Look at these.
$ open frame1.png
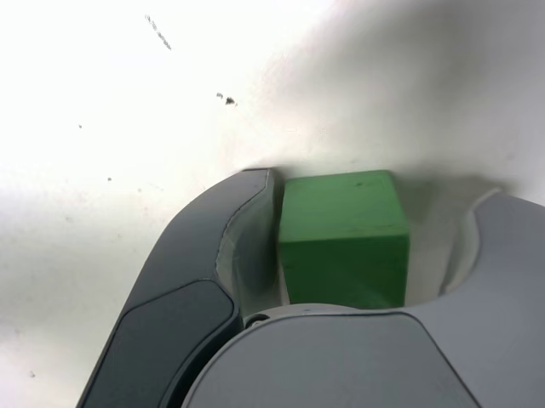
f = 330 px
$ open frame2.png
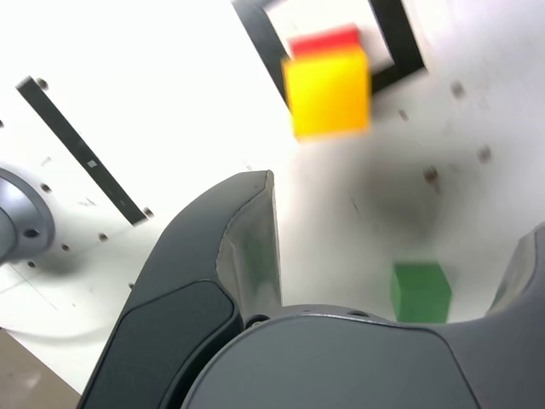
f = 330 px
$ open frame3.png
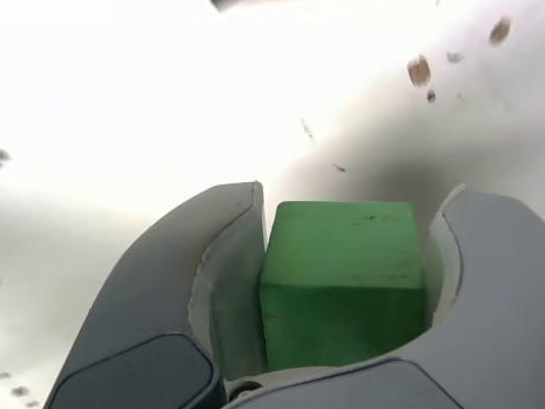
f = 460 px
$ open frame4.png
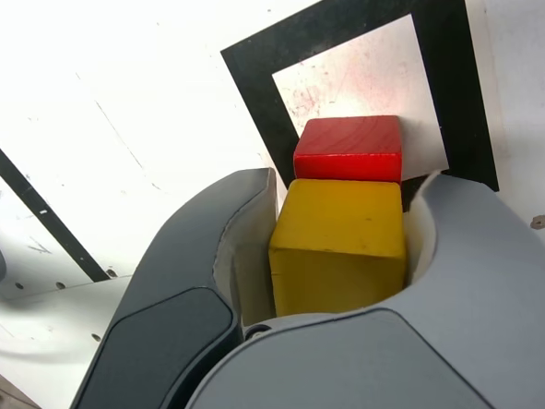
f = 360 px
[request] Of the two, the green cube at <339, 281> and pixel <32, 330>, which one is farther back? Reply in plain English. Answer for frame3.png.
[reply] Comparing pixel <32, 330> and the green cube at <339, 281>, the more distant object is pixel <32, 330>.
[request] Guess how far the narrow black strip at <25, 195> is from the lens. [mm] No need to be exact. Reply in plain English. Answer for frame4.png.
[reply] Seen from the camera, the narrow black strip at <25, 195> lies at a depth of 250 mm.
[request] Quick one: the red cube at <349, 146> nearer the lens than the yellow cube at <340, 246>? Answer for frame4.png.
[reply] no
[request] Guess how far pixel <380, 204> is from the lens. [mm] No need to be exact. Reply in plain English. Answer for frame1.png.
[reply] Pixel <380, 204> has a depth from the camera of 110 mm.
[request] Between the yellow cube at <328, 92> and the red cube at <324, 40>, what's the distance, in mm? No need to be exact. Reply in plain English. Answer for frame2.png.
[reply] A string stretched from the yellow cube at <328, 92> to the red cube at <324, 40> would measure 47 mm.
